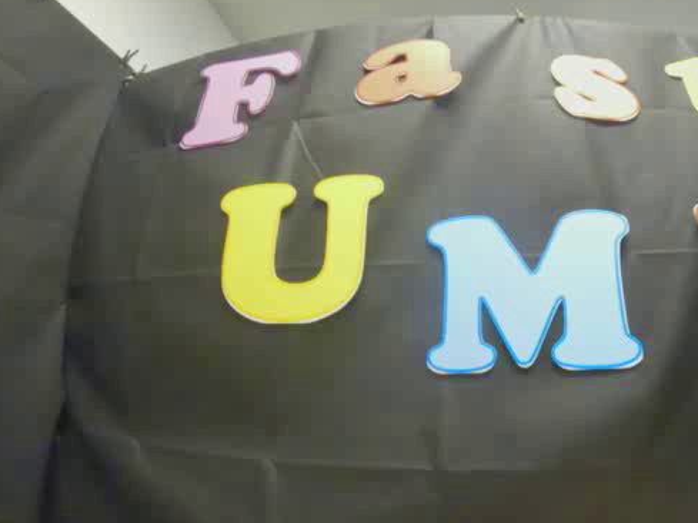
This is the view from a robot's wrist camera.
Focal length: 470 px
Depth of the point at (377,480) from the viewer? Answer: 56.4 cm
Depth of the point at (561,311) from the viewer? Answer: 57.3 cm
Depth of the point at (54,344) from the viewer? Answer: 72.0 cm
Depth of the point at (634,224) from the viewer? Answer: 59.0 cm
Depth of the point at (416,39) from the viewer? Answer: 76.8 cm
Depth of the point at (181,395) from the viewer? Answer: 65.3 cm
